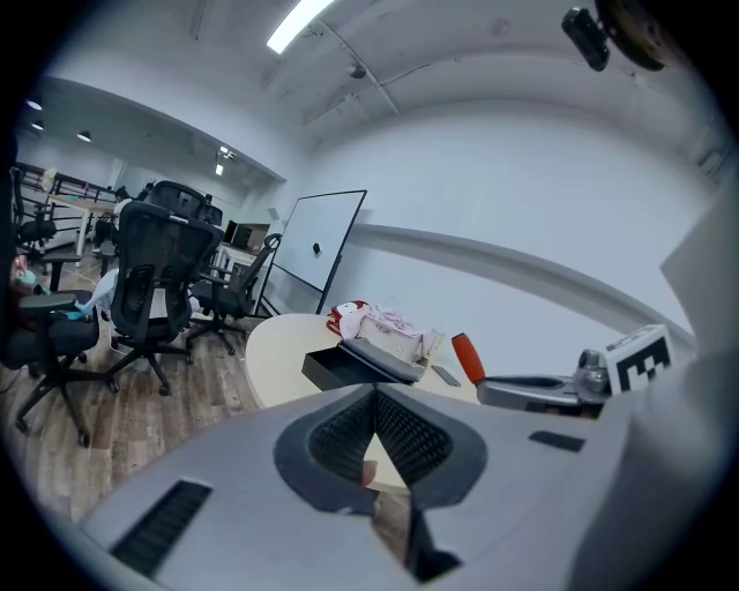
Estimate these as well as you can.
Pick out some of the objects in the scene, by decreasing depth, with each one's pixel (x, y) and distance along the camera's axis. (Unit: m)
1. whiteboard: [316, 229], 1.539 m
2. black office chair: [211, 292], 1.073 m
3. red and white plush toy: [351, 313], 0.768 m
4. black open box: [336, 367], 0.480 m

